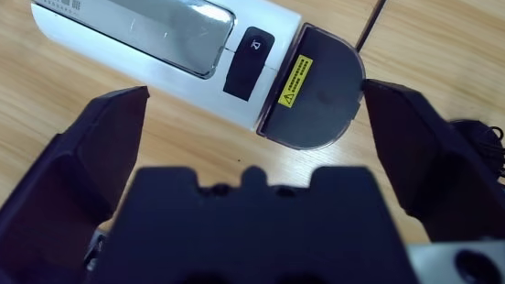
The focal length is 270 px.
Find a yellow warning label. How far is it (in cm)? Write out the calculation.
Pixel: (297, 79)
Edge pixels: (284, 105), (306, 57)
Size in pixels = sqrt((306 - 284)^2 + (105 - 57)^2) = 53 px
Actual size: about 4.5 cm
Distance = focal length * actual size / size in pixels = 270 * 4.5 / 53 = 22.9 cm
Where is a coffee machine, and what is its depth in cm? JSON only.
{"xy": [173, 45], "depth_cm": 18.7}
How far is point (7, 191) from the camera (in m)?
0.443
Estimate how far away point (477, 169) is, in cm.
6.5
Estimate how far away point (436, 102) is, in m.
0.384
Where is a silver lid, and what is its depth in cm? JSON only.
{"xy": [122, 7], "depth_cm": 18.8}
